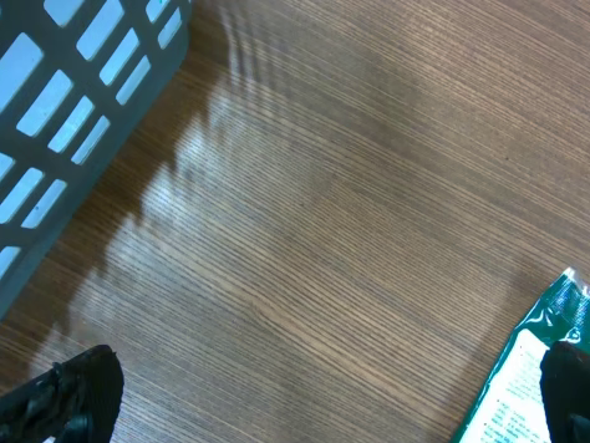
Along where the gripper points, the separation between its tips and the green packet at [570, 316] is 128 millimeters.
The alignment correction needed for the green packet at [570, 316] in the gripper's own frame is 148 millimeters to the right and 88 millimeters down.
